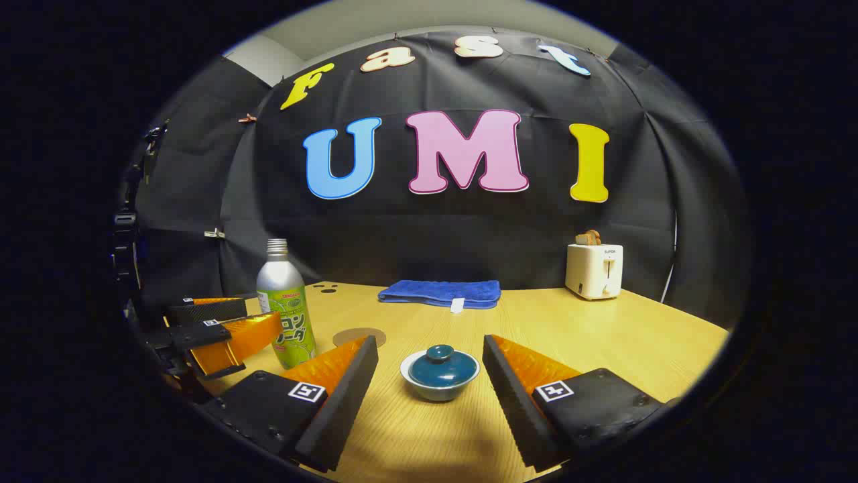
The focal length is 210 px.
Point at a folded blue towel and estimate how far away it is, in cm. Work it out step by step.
Location: (440, 293)
Edge pixels: (378, 296), (501, 296)
Size in the image = 501 - 378 = 123 px
Actual size ≈ 37.6 cm
Distance = focal length × actual size / size in the image = 210 × 37.6 / 123 = 64.2 cm
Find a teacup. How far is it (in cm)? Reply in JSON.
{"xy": [440, 374], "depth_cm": 16.9}
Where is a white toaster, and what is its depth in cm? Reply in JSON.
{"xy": [594, 269], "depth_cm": 46.1}
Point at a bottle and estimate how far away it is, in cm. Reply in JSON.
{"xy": [285, 314], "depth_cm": 19.2}
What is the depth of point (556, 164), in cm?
57.0
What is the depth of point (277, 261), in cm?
20.3
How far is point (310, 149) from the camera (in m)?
0.68
